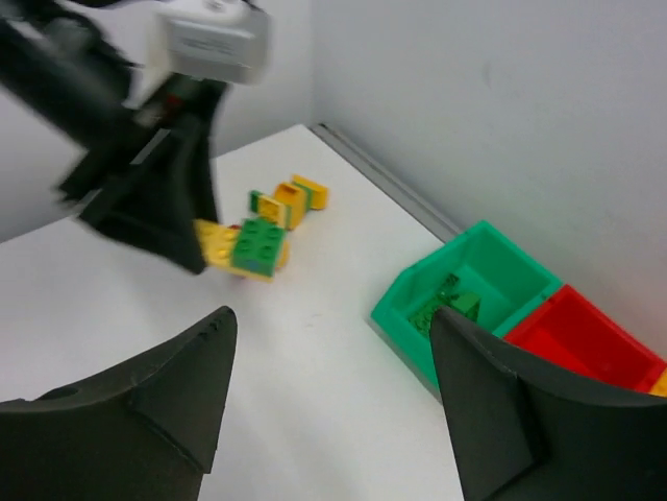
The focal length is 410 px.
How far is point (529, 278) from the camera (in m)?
0.481
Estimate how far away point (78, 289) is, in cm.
51.5
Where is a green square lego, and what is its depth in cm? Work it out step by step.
Location: (257, 247)
Edge pixels: (250, 270), (268, 221)
Size in pixels = sqrt((268 - 250)^2 + (270 - 221)^2) = 52 px
Physical size: about 3.9 cm
Depth = focal length * physical size / size in pixels = 410 * 3.9 / 52 = 30.8 cm
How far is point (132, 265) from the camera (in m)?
0.542
